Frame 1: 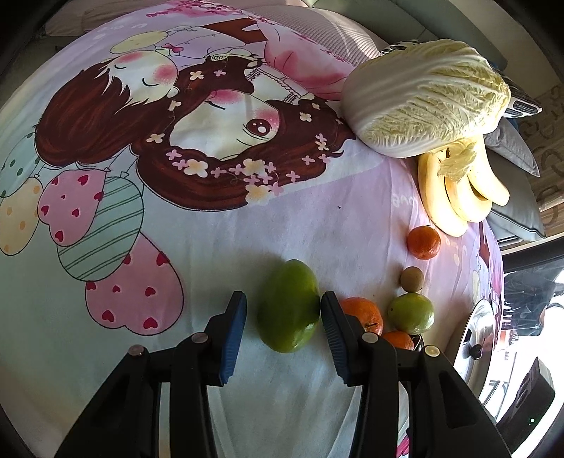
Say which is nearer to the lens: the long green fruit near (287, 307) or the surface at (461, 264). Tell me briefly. The long green fruit near (287, 307).
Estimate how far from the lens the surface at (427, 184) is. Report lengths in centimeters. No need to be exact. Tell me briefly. 20 centimeters from the camera.
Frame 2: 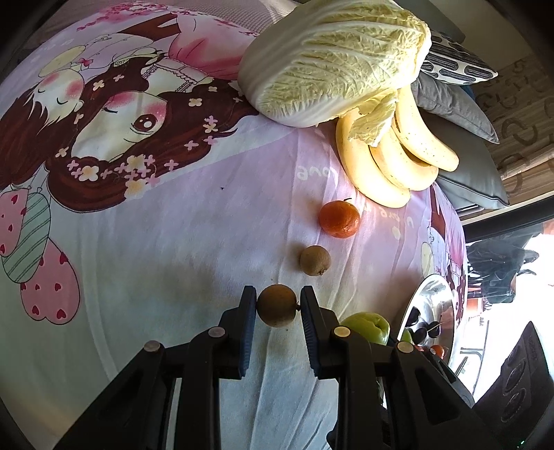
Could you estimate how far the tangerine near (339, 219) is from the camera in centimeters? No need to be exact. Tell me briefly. Close to 17 centimeters.
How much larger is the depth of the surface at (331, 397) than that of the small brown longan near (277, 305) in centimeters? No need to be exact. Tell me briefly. It's 5 centimeters farther away.
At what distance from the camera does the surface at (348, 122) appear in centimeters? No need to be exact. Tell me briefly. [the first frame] Approximately 19 centimeters.
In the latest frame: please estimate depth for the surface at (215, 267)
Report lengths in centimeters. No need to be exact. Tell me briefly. 14 centimeters from the camera.
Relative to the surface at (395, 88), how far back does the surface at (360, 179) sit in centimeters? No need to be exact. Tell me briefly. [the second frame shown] The surface at (360, 179) sits 10 centimeters further back.
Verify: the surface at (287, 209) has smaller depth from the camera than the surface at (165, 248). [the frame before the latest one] No
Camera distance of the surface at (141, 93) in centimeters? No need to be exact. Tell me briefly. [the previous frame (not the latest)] The surface at (141, 93) sits about 12 centimeters away.
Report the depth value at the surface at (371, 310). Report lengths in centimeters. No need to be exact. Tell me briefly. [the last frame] Approximately 20 centimeters.
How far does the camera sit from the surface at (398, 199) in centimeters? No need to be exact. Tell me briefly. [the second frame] Roughly 25 centimeters.
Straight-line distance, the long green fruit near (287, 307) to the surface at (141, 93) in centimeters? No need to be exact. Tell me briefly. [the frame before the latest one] Straight line: 21 centimeters.
